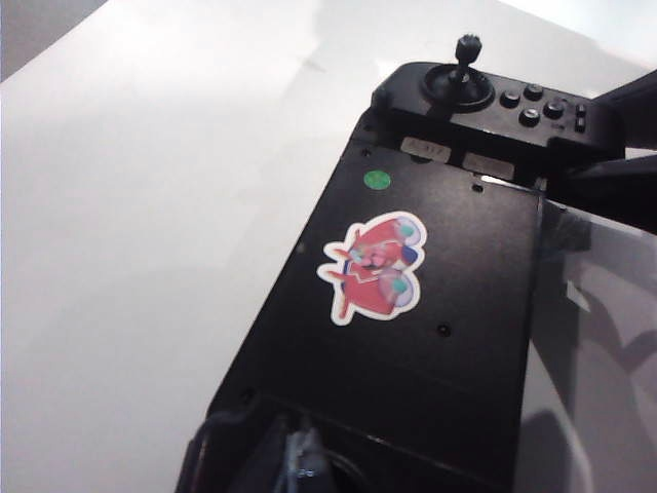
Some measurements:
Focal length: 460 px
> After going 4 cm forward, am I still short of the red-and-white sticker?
yes
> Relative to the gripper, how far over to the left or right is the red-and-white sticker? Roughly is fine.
right by 2 cm
